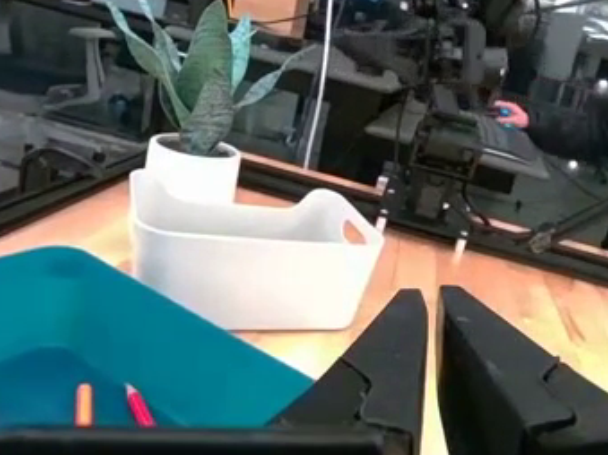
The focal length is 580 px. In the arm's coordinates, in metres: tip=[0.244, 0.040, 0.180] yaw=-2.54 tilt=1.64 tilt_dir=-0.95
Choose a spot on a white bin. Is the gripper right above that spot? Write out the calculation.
White bin: pixel (257, 266)
Where the gripper would land: below the image
Offset right in the image ≈ -0.068 m
Offset up in the image ≈ 0.305 m
Image right, in the arm's axes = (cos(yaw), sin(yaw)) = (cos(-2.54), sin(-2.54)) = (-0.824, -0.566)
Image up, in the arm's axes = (-sin(yaw), cos(yaw)) = (0.566, -0.824)
Move = offset right × image right + offset up × image up = -0.068 × (-0.824, -0.566) + 0.305 × (0.566, -0.824) = (0.229, -0.213) m
Goal = tip + move = (0.244, 0.040) + (0.229, -0.213) = (0.473, -0.173) m
Length of the move = √(0.229² + (-0.213)²) = 0.313 m
Lined up (within 0.02 m)? 0.313 ≥ 0.02, so no
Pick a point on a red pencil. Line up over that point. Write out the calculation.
Red pencil: pixel (138, 405)
Where the gripper would land: below the image
Offset right in the image ≈ -0.106 m
Offset up in the image ≈ 0.195 m
Image right, in the arm's axes = (cos(yaw), sin(yaw)) = (cos(-2.54), sin(-2.54)) = (-0.824, -0.566)
Image up, in the arm's axes = (-sin(yaw), cos(yaw)) = (0.566, -0.824)
Move = offset right × image right + offset up × image up = -0.106 × (-0.824, -0.566) + 0.195 × (0.566, -0.824) = (0.198, -0.101) m
Goal = tip + move = (0.244, 0.040) + (0.198, -0.101) = (0.442, -0.061) m
Length of the move = √(0.198² + (-0.101)²) = 0.222 m
Lined up before the move (within 0.02 m)? 0.222 ≥ 0.02, so no
